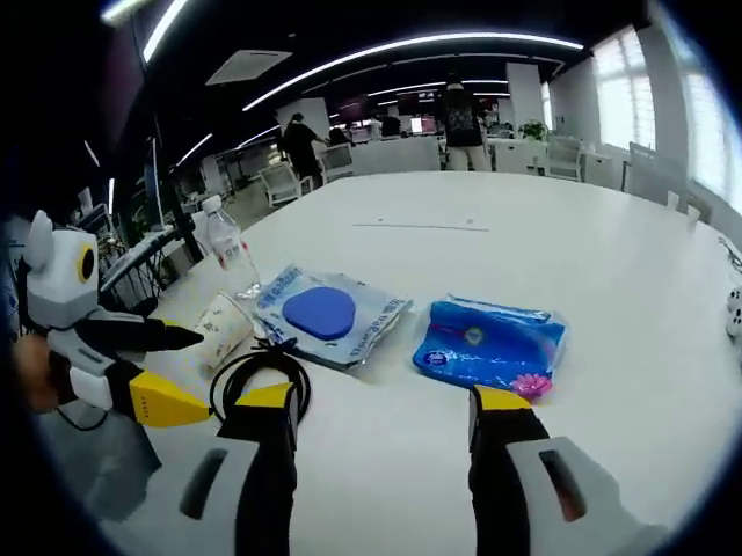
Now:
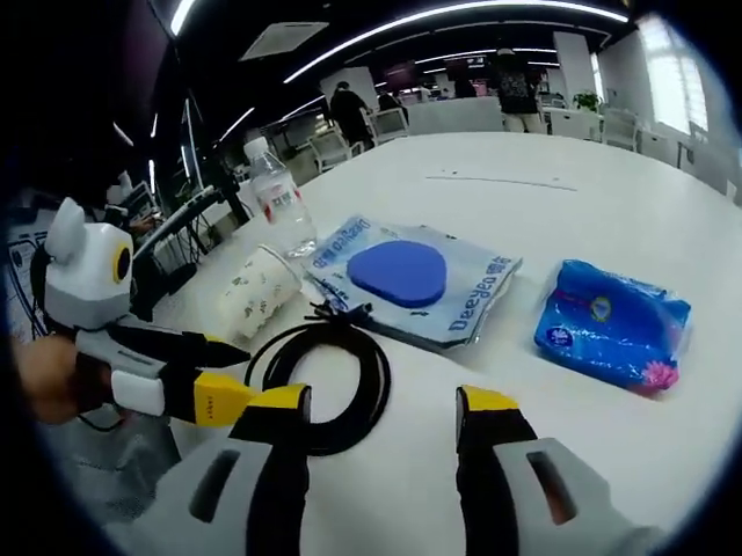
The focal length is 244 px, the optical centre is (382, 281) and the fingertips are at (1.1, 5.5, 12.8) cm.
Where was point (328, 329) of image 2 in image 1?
[268, 356]
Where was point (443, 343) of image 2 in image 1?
[344, 364]
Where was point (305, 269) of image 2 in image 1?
[251, 310]
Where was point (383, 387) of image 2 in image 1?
[305, 396]
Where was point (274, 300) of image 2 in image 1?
[235, 340]
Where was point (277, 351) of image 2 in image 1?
[231, 374]
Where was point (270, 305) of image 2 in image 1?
[232, 344]
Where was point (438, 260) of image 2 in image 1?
[350, 303]
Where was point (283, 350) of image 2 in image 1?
[235, 373]
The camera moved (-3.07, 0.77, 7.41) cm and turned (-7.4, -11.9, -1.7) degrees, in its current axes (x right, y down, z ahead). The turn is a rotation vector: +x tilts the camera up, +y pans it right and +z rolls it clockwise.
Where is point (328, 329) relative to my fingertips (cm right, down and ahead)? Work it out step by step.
Match in image 1: (268, 356)
Lens distortion: too large to triangulate
Depth by eye ≈ 19.7 cm
Right of the camera ≈ -4.5 cm
Down from the camera ≈ 4.0 cm
Offset = (right, down, depth) − fingertips = (-4.5, 4.0, 19.7) − (1.1, 5.5, 12.8) = (-5.6, -1.5, 6.9) cm
Between the fingers? no
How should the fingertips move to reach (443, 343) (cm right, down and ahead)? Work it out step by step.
Match in image 1: (344, 364)
Lens distortion: too large to triangulate
Depth by eye ≈ 15.5 cm
Right of the camera ≈ 4.0 cm
Down from the camera ≈ 4.1 cm
Offset = (right, down, depth) − fingertips = (4.0, 4.1, 15.5) − (1.1, 5.5, 12.8) = (2.9, -1.4, 2.7) cm
Between the fingers? no
